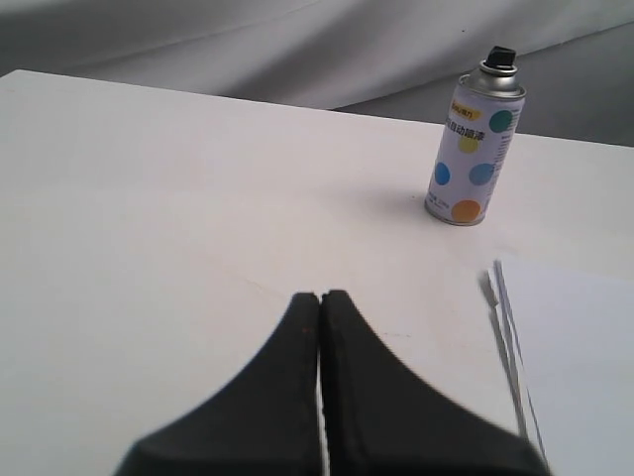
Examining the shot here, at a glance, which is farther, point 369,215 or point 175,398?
point 369,215

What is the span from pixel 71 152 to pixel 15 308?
23.7 centimetres

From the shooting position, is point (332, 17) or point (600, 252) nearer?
point (600, 252)

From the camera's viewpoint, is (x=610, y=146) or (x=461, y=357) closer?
(x=461, y=357)

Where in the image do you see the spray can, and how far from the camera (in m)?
[473, 149], 0.431 m

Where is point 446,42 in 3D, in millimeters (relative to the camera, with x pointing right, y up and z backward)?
(233, 309, -873)

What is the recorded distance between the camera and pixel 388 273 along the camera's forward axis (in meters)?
0.405

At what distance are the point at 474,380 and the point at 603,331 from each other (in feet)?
0.394

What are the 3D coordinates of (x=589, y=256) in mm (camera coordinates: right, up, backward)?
(251, -37, -451)

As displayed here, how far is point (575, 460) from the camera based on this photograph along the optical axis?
0.276 m

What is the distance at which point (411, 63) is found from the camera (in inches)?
35.31

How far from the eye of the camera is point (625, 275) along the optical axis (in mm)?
433

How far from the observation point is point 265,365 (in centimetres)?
8.4

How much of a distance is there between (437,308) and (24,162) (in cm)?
43.0

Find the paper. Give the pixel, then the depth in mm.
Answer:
[574,347], 349 mm

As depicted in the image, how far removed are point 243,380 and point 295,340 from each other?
0.73 inches

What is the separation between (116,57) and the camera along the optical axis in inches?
35.94

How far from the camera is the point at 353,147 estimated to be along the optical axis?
600 millimetres

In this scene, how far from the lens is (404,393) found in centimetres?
7.4
